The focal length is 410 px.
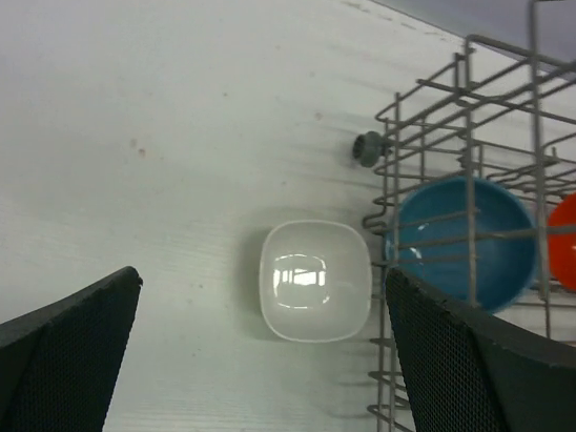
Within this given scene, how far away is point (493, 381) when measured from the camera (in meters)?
0.076

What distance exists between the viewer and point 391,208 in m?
0.439

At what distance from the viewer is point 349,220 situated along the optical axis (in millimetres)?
420

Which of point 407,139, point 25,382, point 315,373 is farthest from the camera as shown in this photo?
point 407,139

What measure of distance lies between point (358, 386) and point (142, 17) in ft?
1.335

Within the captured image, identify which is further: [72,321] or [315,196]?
[315,196]

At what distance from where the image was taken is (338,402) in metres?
0.382

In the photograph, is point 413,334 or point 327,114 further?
point 327,114

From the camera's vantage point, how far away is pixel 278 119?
0.413m

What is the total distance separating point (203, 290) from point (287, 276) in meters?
0.079

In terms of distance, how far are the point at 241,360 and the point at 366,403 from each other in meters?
0.133

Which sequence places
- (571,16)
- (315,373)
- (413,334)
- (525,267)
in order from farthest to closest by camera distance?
1. (571,16)
2. (315,373)
3. (525,267)
4. (413,334)

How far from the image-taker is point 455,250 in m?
0.366

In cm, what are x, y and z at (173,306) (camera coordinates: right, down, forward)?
(-9.8, 7.8, 34.7)

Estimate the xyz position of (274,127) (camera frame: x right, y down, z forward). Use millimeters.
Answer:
(-13, -87, 410)

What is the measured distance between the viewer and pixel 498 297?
32.6cm

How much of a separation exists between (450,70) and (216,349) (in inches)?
16.57

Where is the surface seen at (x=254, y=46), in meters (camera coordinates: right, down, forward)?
(-0.034, -0.172, 0.419)

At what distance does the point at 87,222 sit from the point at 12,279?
70 millimetres

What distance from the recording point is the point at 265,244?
353 millimetres

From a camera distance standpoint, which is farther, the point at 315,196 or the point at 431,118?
the point at 431,118

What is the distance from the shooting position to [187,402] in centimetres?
33.7

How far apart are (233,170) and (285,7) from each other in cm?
19.4
